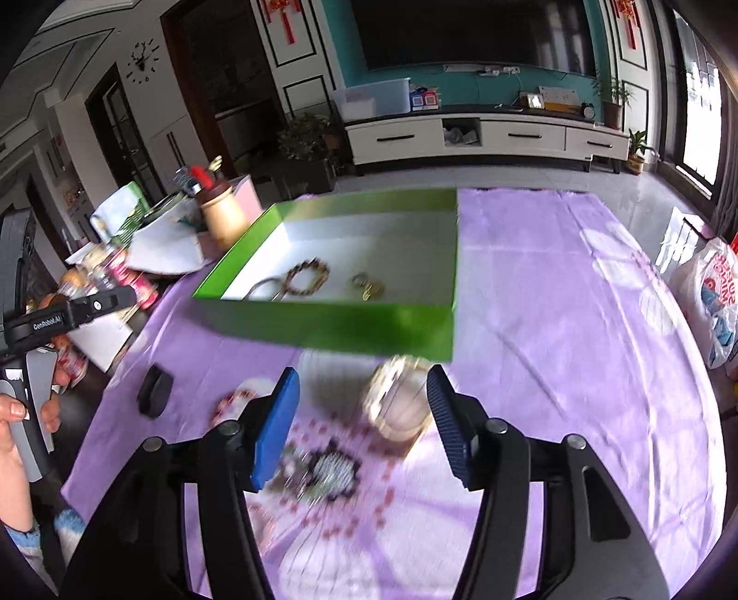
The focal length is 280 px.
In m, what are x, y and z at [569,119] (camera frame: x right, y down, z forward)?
(1.294, -1.139, 1.163)

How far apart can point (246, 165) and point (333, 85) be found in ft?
5.258

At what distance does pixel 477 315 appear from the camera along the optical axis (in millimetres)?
270

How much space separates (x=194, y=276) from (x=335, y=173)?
5.088 ft

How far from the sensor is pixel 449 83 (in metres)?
1.452

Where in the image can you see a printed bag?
(713, 296)

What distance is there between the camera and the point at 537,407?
0.614 feet

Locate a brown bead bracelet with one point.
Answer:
(308, 276)

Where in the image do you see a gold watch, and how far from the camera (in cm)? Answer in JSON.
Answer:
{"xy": [400, 398], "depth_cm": 22.7}

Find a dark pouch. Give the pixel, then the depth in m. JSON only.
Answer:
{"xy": [156, 397], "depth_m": 0.273}

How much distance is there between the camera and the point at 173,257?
1.362 ft

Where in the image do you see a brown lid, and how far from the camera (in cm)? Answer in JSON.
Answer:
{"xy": [213, 193], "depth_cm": 37.1}

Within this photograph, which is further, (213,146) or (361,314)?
(213,146)

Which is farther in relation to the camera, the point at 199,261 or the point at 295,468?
the point at 199,261

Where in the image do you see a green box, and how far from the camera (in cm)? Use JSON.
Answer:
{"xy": [332, 323], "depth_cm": 23.6}

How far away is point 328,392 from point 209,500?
0.204 m

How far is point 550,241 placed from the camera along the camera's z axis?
0.324 m

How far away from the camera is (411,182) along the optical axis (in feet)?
5.203

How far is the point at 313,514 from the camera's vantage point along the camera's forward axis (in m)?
0.166

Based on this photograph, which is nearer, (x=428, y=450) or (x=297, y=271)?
(x=428, y=450)

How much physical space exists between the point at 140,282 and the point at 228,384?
1.101 feet

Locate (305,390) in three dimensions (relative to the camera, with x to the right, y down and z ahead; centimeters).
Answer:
(-5.6, 8.4, 25.2)

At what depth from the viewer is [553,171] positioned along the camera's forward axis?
56.51 inches
